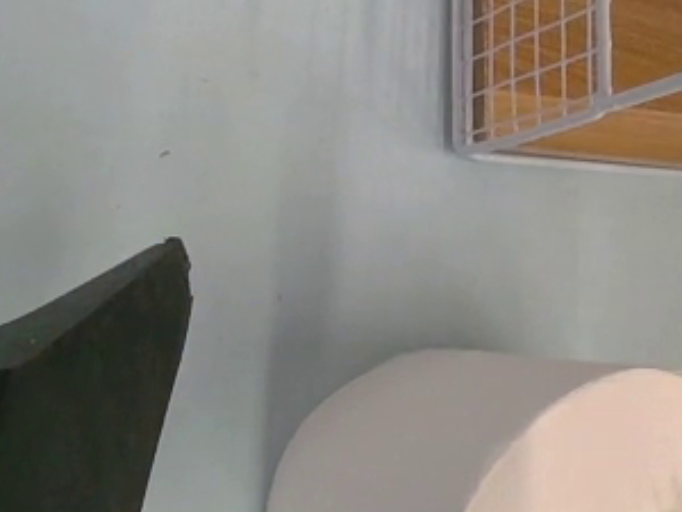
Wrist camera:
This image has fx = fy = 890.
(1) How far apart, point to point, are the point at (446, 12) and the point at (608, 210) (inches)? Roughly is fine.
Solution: About 4 inches, straight-line.
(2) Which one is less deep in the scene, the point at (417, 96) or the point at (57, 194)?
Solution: The point at (57, 194) is nearer the lens.
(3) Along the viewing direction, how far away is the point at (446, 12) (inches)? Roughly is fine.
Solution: Approximately 12 inches.
